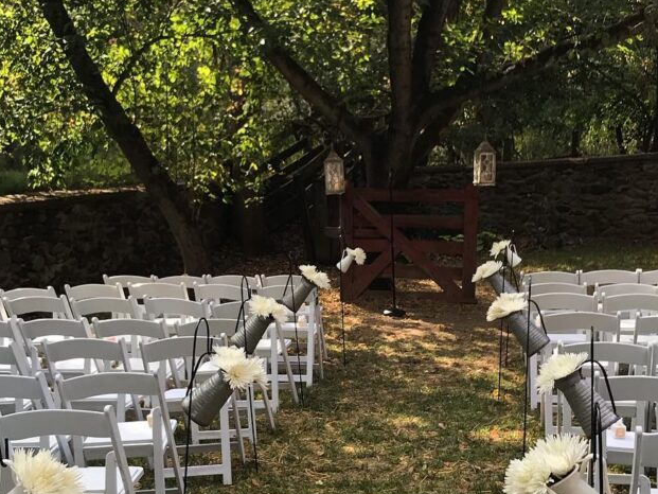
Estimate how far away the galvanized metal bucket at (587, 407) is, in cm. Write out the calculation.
Endpoints: (573, 372), (606, 430)
Real size: about 26.2 cm
Size in pixels = sqrt((606 - 573)^2 + (430 - 372)^2) = 67 px
Focal length: about 990 px
Depth = focal length * real size / size in pixels = 990 * 26.2 / 67 = 387.1 cm
